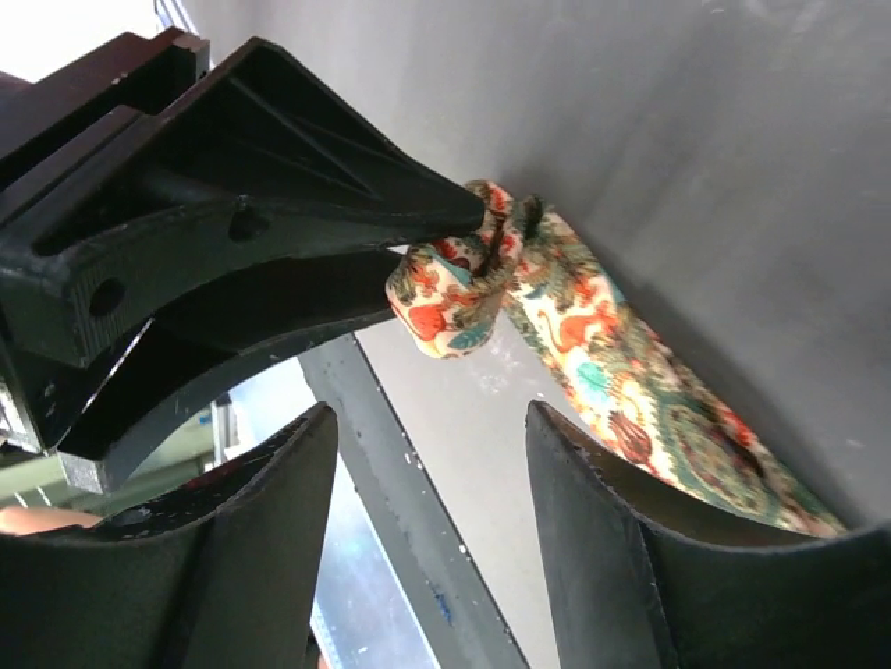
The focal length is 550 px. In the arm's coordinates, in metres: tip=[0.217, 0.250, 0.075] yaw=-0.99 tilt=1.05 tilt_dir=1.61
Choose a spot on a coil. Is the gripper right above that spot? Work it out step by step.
Coil: pixel (448, 296)
Spot straight below the gripper: (574, 363)
Offset right in the picture ~ -0.011 m
Offset up in the picture ~ 0.027 m
Picture right, in the arm's axes = (cos(yaw), sin(yaw)) = (cos(-0.99), sin(-0.99)) = (0.549, -0.836)
Picture up, in the arm's axes = (-sin(yaw), cos(yaw)) = (0.836, 0.549)
Move = offset right * picture right + offset up * picture up = -0.011 * (0.549, -0.836) + 0.027 * (0.836, 0.549) = (0.017, 0.024) m
New position = tip + move = (0.217, 0.250) + (0.017, 0.024) = (0.234, 0.274) m
Length of the move = sqrt(0.017**2 + 0.024**2) = 0.029 m
Lined up (within 0.02 m)? 0.029 >= 0.02, so no
